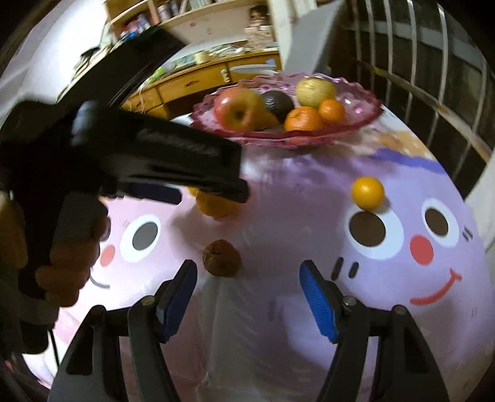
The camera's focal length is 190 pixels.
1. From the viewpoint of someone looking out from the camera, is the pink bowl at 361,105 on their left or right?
right
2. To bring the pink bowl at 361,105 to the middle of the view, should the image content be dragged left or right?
left
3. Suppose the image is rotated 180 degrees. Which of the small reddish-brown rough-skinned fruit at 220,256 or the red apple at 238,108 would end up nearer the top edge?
the small reddish-brown rough-skinned fruit
